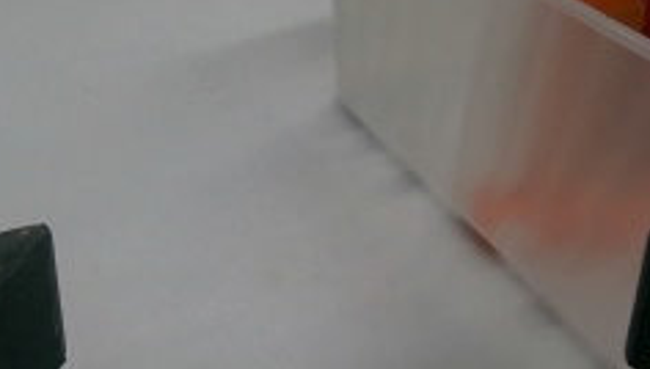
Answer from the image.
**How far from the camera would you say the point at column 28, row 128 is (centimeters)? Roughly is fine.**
Somewhere near 23 cm.

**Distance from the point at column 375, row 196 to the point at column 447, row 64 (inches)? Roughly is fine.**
Approximately 2 in.

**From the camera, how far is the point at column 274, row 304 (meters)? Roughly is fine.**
The camera is 0.18 m from the point at column 274, row 304.

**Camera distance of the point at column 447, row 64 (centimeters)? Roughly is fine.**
I'd say 18 cm.

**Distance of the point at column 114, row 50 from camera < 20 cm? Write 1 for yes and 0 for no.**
0

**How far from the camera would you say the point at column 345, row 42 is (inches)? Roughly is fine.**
The depth is 9 in.

